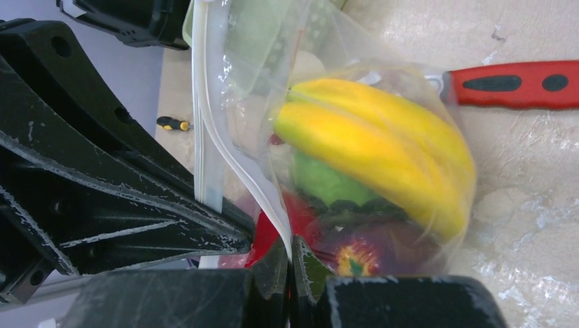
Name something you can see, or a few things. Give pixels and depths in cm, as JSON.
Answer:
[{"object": "banana", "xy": [382, 143], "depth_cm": 17.3}]

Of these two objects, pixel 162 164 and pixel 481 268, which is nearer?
pixel 162 164

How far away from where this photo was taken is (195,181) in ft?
0.428

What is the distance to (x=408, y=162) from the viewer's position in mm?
177

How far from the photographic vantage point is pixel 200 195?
0.130 meters

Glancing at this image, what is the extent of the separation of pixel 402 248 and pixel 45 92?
0.648 ft

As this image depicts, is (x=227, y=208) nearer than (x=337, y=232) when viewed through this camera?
Yes

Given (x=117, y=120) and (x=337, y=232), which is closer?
(x=117, y=120)

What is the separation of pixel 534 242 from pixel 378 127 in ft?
0.571

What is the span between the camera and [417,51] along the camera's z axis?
29.6 cm

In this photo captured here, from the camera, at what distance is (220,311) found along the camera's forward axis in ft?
0.101

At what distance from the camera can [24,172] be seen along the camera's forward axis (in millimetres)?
106

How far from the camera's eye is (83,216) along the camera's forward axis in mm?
129

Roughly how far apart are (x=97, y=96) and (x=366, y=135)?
0.133 meters

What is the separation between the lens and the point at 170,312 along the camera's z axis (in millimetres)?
30

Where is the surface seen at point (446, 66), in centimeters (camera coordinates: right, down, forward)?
(14.4, -9.6, 27.8)

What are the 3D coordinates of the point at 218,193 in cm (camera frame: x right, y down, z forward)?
(-3.5, 1.2, 13.5)

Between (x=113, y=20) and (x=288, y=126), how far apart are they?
1.333 feet
